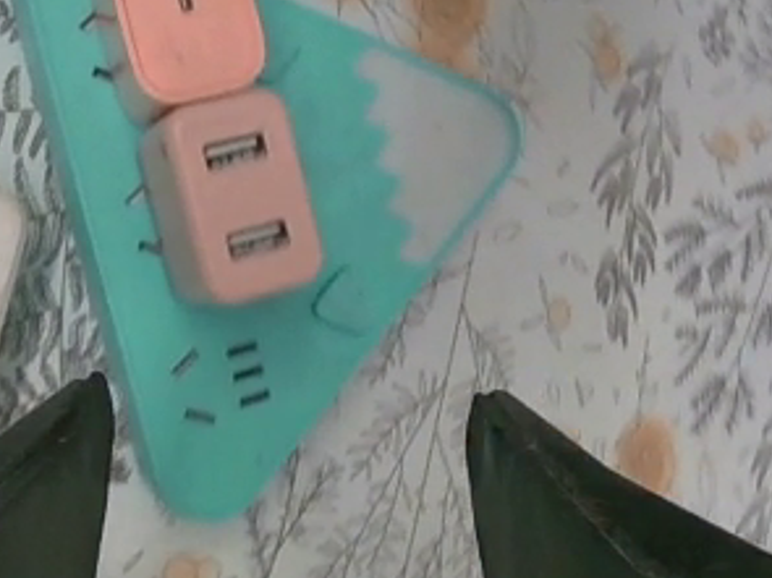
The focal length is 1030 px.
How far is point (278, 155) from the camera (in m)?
0.21
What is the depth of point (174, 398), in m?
0.25
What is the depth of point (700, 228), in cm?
37.2
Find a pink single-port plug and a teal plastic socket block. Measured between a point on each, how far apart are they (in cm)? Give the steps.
Pink single-port plug: pixel (223, 163), depth ~ 20.7 cm
Teal plastic socket block: pixel (409, 145), depth ~ 26.2 cm
Gap across the image ~ 4.4 cm
Depth gap = 26.2 - 20.7 = 5.5 cm
Straight-line distance = sqrt(gap across the image**2 + depth gap**2) = sqrt(4.4**2 + 5.5**2) = 7.0 cm
